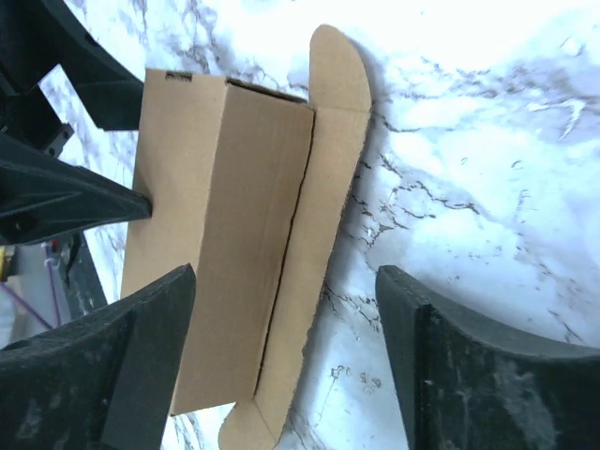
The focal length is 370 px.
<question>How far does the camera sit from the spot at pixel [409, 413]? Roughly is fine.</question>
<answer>4 in.</answer>
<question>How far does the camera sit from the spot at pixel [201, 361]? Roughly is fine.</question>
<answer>8 in.</answer>
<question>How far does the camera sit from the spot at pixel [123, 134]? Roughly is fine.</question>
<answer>15 in.</answer>
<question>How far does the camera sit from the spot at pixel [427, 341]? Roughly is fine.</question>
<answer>4 in.</answer>
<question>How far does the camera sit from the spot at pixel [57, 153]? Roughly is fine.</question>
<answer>10 in.</answer>
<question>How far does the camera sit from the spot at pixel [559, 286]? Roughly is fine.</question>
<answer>5 in.</answer>
